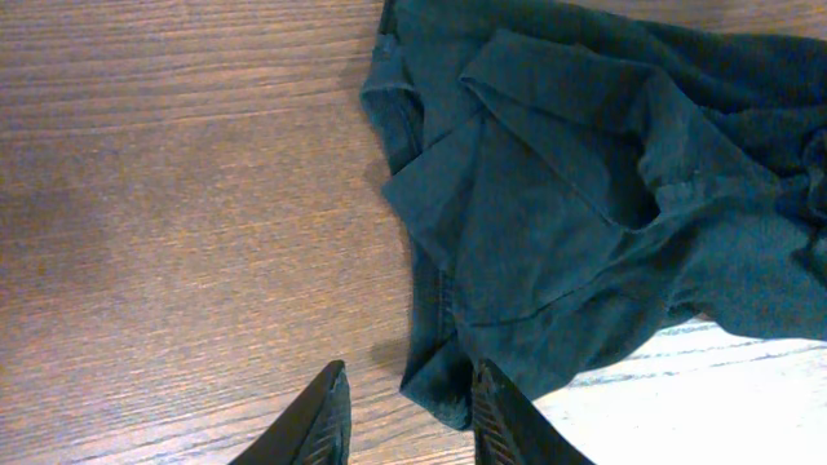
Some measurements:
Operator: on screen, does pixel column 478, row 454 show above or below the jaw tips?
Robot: below
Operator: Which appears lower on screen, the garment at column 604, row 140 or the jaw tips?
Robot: the jaw tips
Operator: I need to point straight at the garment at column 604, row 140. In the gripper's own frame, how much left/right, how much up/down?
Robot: 9.3 centimetres right, 2.3 centimetres up
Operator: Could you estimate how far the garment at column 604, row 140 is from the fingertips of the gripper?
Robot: approximately 16.5 centimetres
